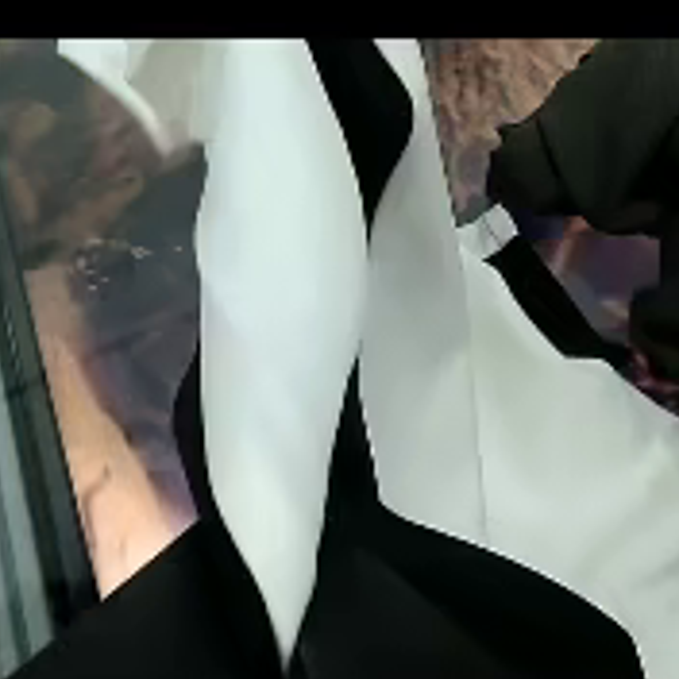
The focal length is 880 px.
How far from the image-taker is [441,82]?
791mm

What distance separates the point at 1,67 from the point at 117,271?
0.42 m

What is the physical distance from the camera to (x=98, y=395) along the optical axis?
2.027ft

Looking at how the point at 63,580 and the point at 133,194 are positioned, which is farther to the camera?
the point at 133,194

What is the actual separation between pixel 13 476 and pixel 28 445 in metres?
0.03

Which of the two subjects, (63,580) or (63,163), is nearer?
(63,580)

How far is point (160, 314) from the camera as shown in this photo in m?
0.66

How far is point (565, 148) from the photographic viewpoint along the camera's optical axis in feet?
2.12

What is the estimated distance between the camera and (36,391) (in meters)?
0.63

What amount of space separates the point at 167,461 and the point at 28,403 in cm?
13.4

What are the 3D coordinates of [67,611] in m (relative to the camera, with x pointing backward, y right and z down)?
(-0.505, -0.162, 0.162)

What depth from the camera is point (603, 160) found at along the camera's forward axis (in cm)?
62.6

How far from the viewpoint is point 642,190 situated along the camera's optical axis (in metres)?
0.63

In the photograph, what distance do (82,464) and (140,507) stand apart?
60mm

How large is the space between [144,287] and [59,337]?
7.7 cm

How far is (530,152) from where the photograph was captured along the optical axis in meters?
0.67

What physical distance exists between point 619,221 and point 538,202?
5.7cm

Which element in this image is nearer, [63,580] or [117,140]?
[63,580]

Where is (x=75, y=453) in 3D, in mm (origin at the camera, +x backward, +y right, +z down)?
(-585, -179, 77)

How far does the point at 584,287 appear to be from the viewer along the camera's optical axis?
0.61 meters

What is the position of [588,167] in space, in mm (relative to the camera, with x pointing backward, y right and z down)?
(-634, 168, -116)
